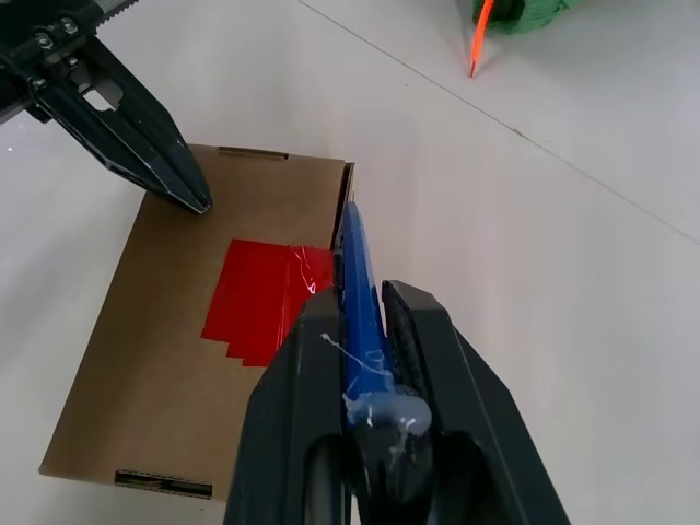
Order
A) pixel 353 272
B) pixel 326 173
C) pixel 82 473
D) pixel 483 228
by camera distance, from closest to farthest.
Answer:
pixel 353 272 < pixel 82 473 < pixel 326 173 < pixel 483 228

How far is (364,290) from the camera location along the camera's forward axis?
85mm

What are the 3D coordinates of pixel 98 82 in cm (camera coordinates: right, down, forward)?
(-9.4, -6.9, 16.7)

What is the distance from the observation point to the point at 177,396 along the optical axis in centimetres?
14.3

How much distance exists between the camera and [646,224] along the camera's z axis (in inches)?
10.04

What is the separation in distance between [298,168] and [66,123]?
0.086 metres

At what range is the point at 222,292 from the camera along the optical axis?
0.524 ft

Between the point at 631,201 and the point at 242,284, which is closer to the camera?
the point at 242,284

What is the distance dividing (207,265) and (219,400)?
0.051 metres

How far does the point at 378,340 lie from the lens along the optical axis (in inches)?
2.83

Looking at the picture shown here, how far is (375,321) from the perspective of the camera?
0.249ft

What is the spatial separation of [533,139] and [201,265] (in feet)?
0.764

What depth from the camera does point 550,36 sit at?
32.7 cm

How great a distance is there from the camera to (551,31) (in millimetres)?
330

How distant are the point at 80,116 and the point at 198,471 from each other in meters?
0.128

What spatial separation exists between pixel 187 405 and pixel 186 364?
14 mm

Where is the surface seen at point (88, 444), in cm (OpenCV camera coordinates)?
(-8.0, 5.8, 13.6)

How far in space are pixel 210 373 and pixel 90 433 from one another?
4.1cm

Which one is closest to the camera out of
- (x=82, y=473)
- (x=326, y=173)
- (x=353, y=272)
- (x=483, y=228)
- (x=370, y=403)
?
(x=370, y=403)

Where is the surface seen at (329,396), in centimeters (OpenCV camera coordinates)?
(-0.2, 1.9, 6.2)

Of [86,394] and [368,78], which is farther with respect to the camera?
[368,78]

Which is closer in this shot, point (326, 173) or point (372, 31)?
point (326, 173)

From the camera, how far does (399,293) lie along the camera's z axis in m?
0.083
